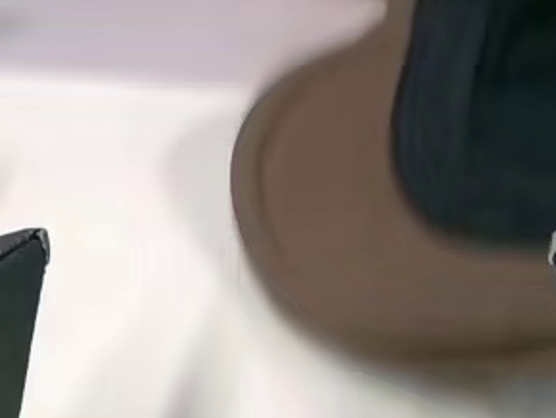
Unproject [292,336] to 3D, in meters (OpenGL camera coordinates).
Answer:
(0.003, -0.033, -0.195)

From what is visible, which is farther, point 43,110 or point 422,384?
point 43,110

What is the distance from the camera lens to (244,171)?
22.2 cm

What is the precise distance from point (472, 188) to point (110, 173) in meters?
0.124

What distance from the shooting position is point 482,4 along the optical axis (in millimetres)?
271

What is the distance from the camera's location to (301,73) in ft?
0.813

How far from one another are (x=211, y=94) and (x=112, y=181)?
0.258 feet

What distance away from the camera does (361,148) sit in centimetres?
23.6

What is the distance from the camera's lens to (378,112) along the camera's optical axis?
0.808 feet

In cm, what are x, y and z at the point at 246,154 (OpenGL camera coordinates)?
(-1.0, 1.6, -22.6)

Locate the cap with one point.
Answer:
[528,169]

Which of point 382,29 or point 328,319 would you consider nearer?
point 328,319

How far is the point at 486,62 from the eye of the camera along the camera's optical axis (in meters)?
0.263

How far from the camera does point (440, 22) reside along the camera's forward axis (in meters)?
0.267

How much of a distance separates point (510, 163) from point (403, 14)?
0.229 ft

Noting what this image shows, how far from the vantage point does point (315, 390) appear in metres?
0.180
